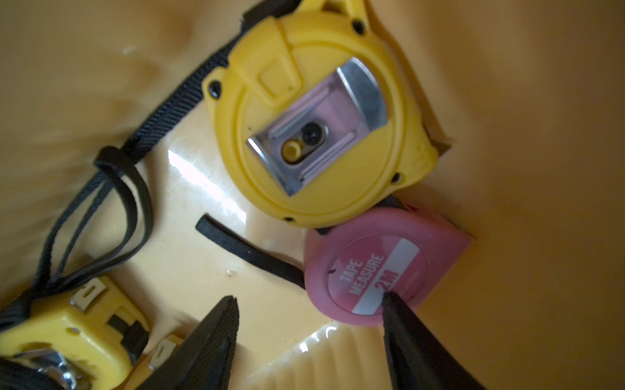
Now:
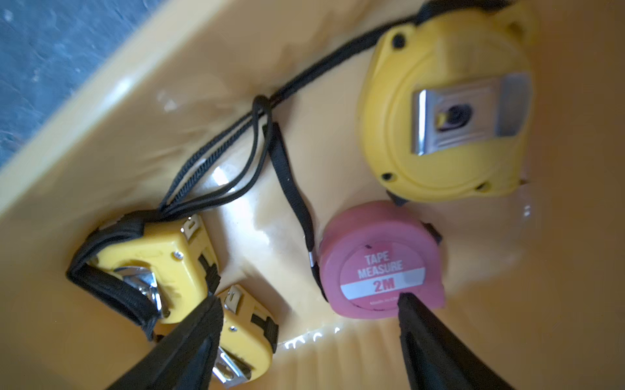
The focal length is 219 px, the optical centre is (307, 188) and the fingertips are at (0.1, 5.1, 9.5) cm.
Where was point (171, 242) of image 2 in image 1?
[61, 318]
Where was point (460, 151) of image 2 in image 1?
[343, 162]
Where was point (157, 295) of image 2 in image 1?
[69, 372]
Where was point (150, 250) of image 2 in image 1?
[43, 330]
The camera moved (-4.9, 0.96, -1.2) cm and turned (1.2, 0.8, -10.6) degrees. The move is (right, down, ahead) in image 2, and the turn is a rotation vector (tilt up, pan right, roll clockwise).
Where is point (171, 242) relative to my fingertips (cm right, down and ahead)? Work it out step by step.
Same point in image 1: (61, 318)
Lens distortion: small
With the camera's turn undone = (61, 318) rotated by (-1.2, -0.8, 10.6) degrees = (30, 277)
Parallax in x = 30 - 171 = -141 px
Pixels from centre = 30 - 307 = -277 px
Depth = (focal length × move right - pixels from centre × move ahead) / parallax = (219 × (-4.9) - (-277) × (-1.2)) / (-141) = (-1073.1 - 332.4) / (-141) = -1405.5 / (-141) = 10.0 cm
Right of the camera ≈ -6.2 cm
Down from the camera ≈ 2.3 cm
Offset = (right, down, depth) - fingertips = (-6.2, 2.3, 10.0) - (0.1, 5.1, 9.5) = (-6.3, -2.8, 0.5) cm
Between the fingers? no
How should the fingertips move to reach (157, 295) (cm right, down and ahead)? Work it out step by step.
Same point in image 1: (69, 372)
Lens distortion: small
With the camera's turn undone = (69, 372) rotated by (-1.2, -0.8, 10.6) degrees = (27, 334)
Parallax in x = 27 - 157 = -130 px
Pixels from centre = 27 - 307 = -280 px
Depth = (focal length × move right - pixels from centre × move ahead) / parallax = (219 × (-4.9) - (-280) × (-1.2)) / (-130) = (-1073.1 - 336) / (-130) = -1409.1 / (-130) = 10.8 cm
Right of the camera ≈ -7.4 cm
Down from the camera ≈ 4.9 cm
Offset = (right, down, depth) - fingertips = (-7.4, 4.9, 10.8) - (0.1, 5.1, 9.5) = (-7.5, -0.2, 1.3) cm
Between the fingers? no
